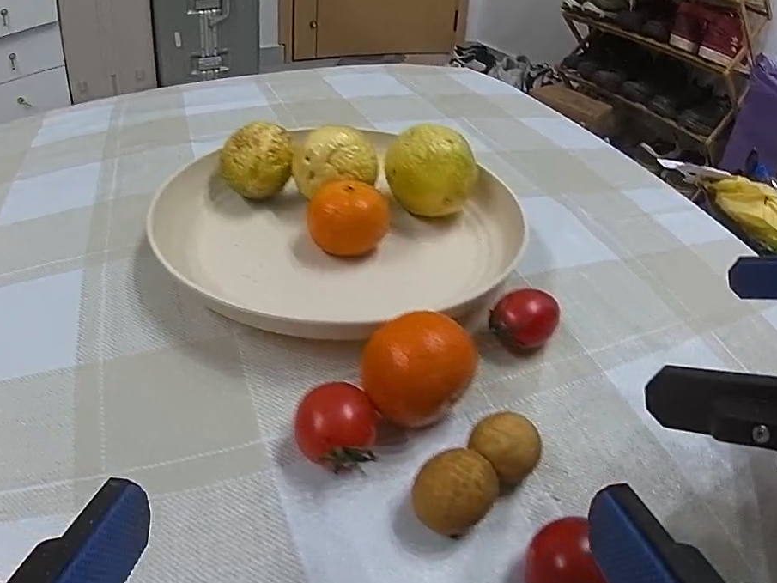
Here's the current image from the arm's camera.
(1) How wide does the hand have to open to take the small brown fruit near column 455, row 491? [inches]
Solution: 1.4 in.
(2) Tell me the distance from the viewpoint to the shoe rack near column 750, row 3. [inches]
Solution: 47.5 in.
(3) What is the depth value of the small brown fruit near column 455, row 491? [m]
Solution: 0.186 m.
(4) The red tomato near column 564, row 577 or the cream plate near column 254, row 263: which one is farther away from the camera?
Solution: The cream plate.
